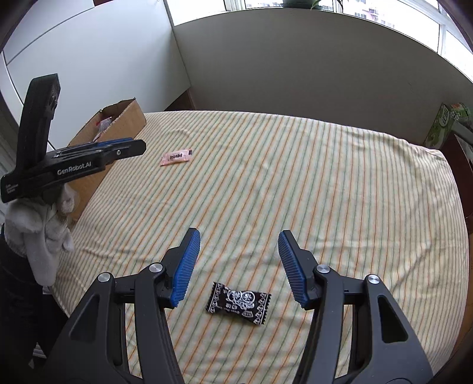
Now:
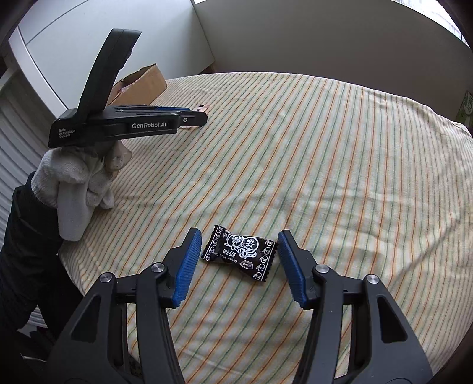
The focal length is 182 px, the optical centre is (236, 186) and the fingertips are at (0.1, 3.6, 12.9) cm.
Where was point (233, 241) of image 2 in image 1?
[233, 296]
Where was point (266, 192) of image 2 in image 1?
[256, 250]
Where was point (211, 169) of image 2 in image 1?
[203, 226]
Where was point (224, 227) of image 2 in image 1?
[222, 283]
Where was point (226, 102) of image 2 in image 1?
[209, 150]
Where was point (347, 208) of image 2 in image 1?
[327, 258]
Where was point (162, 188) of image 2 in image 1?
[157, 245]
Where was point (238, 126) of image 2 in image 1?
[224, 179]
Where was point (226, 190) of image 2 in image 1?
[220, 249]
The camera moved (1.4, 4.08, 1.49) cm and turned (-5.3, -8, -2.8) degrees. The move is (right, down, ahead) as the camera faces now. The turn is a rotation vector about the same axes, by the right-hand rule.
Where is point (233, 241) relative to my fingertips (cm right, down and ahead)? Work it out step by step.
Same point in image 1: (233, 296)
Lens distortion: too large to triangulate
Depth ~ 12.8 cm
Right of the camera = (x - centre x) * depth / focal length = (233 - 236) * 12.8 / 182 = -0.2 cm
Down from the camera = (y - centre y) * depth / focal length = (241 - 186) * 12.8 / 182 = 3.9 cm
Offset = (right, down, depth) - fingertips = (-0.2, 3.9, 12.8) - (0.1, 3.6, 12.9) = (-0.3, 0.3, -0.1) cm
Would the fingertips close on that exact spot? yes
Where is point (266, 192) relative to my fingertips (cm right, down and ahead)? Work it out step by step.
Same point in image 1: (256, 250)
Lens distortion: too large to triangulate
Depth ~ 14.8 cm
Right of the camera = (x - centre x) * depth / focal length = (266 - 236) * 14.8 / 182 = 2.4 cm
Down from the camera = (y - centre y) * depth / focal length = (192 - 186) * 14.8 / 182 = 0.5 cm
Offset = (right, down, depth) - fingertips = (2.4, 0.5, 14.8) - (0.1, 3.6, 12.9) = (2.3, -3.1, 1.9) cm
Would the fingertips close on that exact spot? no
